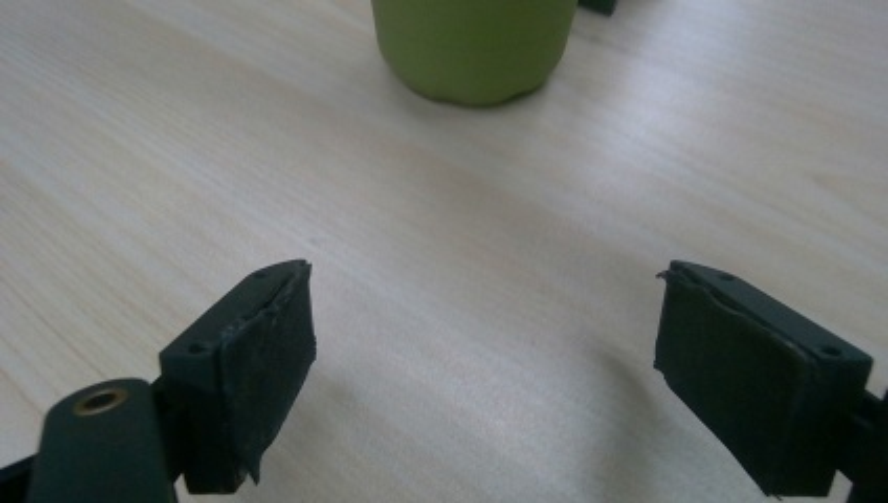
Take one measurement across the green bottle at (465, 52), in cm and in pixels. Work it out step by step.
Real size ~ 6.2 cm
Edge pixels: (382, 52), (562, 52)
Apparent size = 562 - 382 = 180 px
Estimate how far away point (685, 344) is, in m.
0.083
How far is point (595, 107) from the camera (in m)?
0.165
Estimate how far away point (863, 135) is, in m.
0.159
